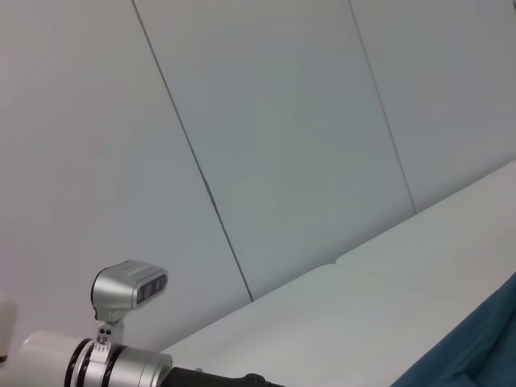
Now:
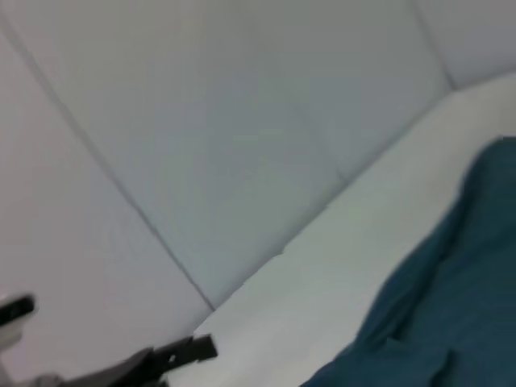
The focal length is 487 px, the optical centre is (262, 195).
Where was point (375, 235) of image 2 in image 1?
[440, 271]
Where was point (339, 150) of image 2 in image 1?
[416, 174]
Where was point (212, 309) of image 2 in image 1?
[251, 299]
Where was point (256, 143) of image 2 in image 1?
[335, 146]
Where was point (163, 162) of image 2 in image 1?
[239, 141]
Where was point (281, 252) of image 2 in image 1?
[331, 262]
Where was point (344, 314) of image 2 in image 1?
[393, 344]
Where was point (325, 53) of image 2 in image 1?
[429, 72]
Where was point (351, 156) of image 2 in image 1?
[428, 183]
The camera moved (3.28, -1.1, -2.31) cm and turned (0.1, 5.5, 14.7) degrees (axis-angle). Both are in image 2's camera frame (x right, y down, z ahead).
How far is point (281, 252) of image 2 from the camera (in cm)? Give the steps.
In image 1: (331, 262)
Lens distortion: small
Corrected for the turn = (331, 262) rotated by (-0.1, -5.5, -14.7) degrees = (299, 249)
Disparity in x = 299 − 281 = 18 px
Pixels from centre = 299 − 262 = 37 px
Depth = (focal length × move right − pixels from centre × move ahead) ÷ disparity = (487 × 3.28 − 37 × (-2.31)) ÷ 18 = (1597.36 − (-85.47)) ÷ 18 = 1682.83 ÷ 18 = 93.5 cm
